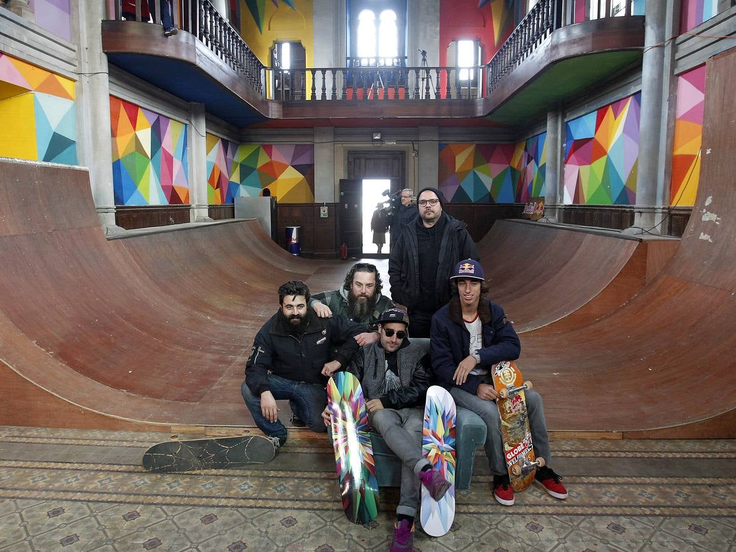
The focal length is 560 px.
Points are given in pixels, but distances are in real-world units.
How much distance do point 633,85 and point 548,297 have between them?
122 inches

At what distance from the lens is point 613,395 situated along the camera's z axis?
146 inches

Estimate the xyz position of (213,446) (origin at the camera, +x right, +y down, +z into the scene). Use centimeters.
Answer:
(-78, 86, 283)

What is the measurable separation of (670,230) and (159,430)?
226 inches

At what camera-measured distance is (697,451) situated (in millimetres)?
3007

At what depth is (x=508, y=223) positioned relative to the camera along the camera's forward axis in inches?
458

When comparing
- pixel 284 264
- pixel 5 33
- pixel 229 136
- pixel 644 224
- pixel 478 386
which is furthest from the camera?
pixel 229 136

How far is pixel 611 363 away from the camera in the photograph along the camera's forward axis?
430 centimetres

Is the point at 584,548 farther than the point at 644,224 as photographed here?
No

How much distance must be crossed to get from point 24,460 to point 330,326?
5.68 ft

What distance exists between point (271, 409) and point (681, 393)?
8.39ft

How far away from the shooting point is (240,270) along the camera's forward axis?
8.68 meters

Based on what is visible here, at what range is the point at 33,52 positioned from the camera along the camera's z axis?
579cm

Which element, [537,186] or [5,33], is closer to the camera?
[5,33]

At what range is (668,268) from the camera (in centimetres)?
518

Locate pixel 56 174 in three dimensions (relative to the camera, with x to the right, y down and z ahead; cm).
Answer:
(-272, -89, 491)

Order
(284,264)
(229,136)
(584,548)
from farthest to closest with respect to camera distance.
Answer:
(229,136) → (284,264) → (584,548)

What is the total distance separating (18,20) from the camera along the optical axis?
5.55 metres

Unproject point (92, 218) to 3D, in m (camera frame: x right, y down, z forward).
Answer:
(-2.62, -0.55, 5.35)

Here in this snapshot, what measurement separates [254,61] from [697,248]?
9.39 meters

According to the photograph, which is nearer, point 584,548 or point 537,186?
point 584,548

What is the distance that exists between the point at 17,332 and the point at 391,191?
10981 mm

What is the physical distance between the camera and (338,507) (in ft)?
8.27
